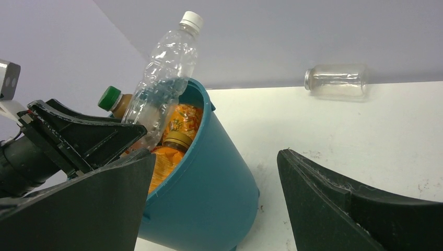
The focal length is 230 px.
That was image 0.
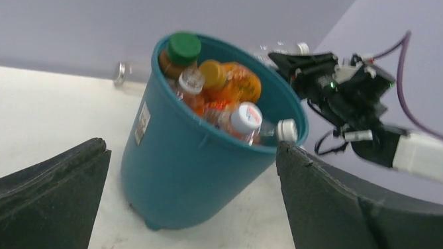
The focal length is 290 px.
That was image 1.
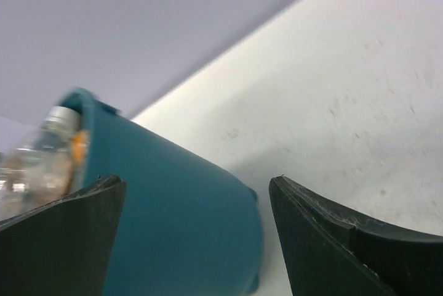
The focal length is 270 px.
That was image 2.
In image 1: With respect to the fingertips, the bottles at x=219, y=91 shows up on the right side of the frame.
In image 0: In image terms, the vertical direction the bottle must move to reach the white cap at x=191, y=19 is up.
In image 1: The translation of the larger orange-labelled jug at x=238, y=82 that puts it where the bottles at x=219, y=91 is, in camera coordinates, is 1.1 in to the left, 0.6 in down and 0.6 in back.
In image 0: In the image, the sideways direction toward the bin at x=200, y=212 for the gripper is left.
